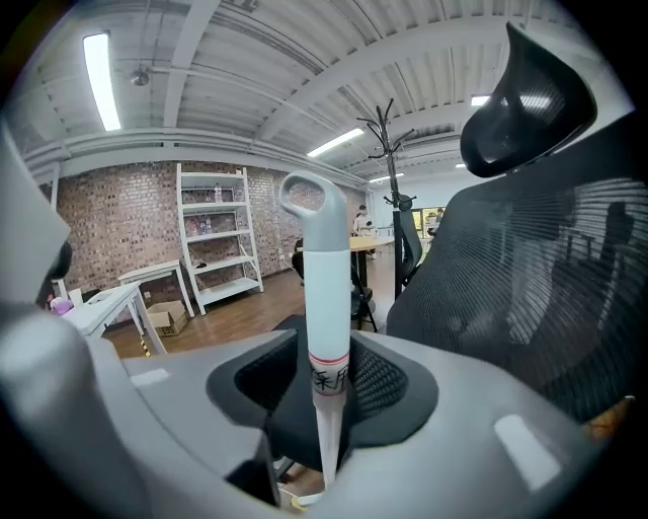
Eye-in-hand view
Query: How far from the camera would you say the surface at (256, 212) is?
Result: 287.6 cm
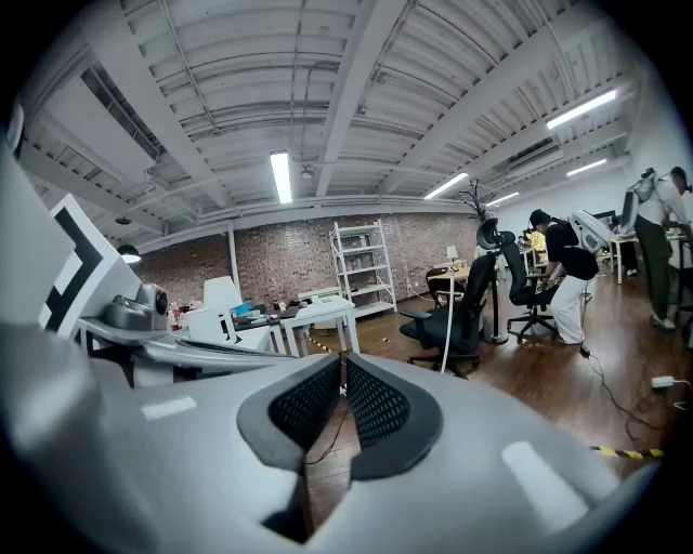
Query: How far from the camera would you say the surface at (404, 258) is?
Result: 412.0 cm
